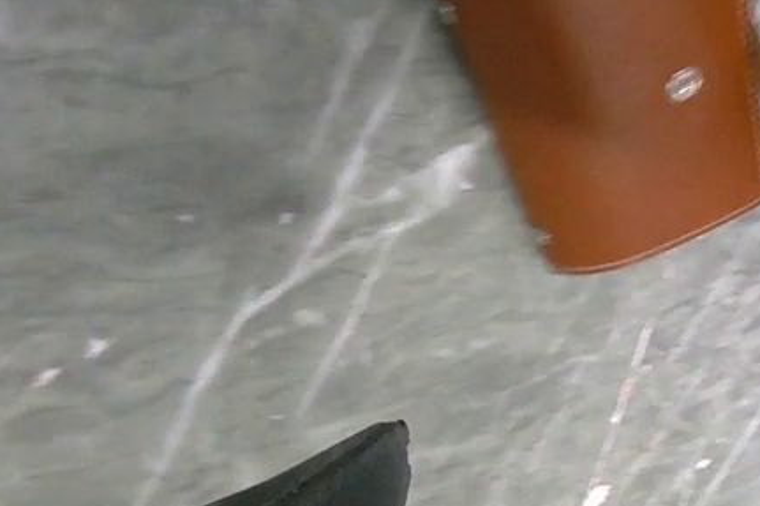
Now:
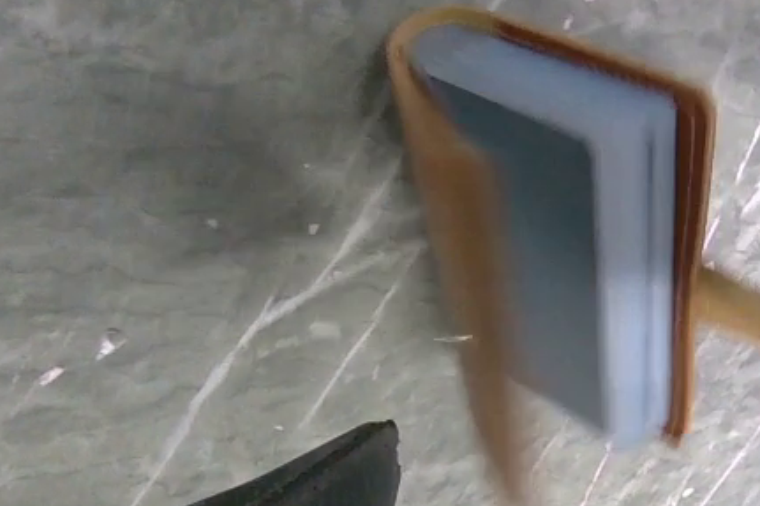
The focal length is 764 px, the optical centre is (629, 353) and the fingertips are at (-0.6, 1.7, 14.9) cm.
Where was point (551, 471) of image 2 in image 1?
[558, 448]
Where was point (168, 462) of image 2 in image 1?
[171, 457]
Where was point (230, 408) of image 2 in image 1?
[225, 399]
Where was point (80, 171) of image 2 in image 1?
[50, 176]
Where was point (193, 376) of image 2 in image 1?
[184, 370]
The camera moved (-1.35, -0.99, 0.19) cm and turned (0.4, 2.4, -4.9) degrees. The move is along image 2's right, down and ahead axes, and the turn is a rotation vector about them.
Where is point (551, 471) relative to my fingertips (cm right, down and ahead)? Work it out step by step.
Match in image 1: (558, 448)
Lens distortion: small
With the camera's turn undone = (558, 448) rotated by (-0.4, -2.4, 4.9) degrees = (517, 446)
Disparity in x = 517 - 551 = -34 px
Pixels from centre = 517 - 629 = -112 px
Depth = (focal length * move right - pixels from centre * move ahead) / disparity = (764 * (-1.35) - (-112) * 0.19) / (-34) = (-1031.4 - (-21.28)) / (-34) = -1010.12 / (-34) = 29.7 cm
Right of the camera = (x - centre x) * depth / focal length = (551 - 629) * 29.7 / 764 = -3.0 cm
Down from the camera = (y - centre y) * depth / focal length = (471 - 353) * 29.7 / 764 = 4.6 cm
Offset = (right, down, depth) - fingertips = (-3.0, 4.6, 29.7) - (-0.6, 1.7, 14.9) = (-2.4, 2.9, 14.8) cm
Between the fingers? no
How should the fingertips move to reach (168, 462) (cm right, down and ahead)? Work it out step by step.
Match in image 1: (171, 457)
Lens distortion: small
With the camera's turn undone = (171, 457) rotated by (-0.4, -2.4, 4.9) degrees = (118, 423)
Disparity in x = 118 - 168 = -50 px
Pixels from centre = 118 - 629 = -511 px
Depth = (focal length * move right - pixels from centre * move ahead) / disparity = (764 * (-1.35) - (-511) * 0.19) / (-50) = (-1031.4 - (-97.09)) / (-50) = -934.31 / (-50) = 18.7 cm
Right of the camera = (x - centre x) * depth / focal length = (168 - 629) * 18.7 / 764 = -11.3 cm
Down from the camera = (y - centre y) * depth / focal length = (462 - 353) * 18.7 / 764 = 2.7 cm
Offset = (right, down, depth) - fingertips = (-11.3, 2.7, 18.7) - (-0.6, 1.7, 14.9) = (-10.7, 1.0, 3.8) cm
Between the fingers? no
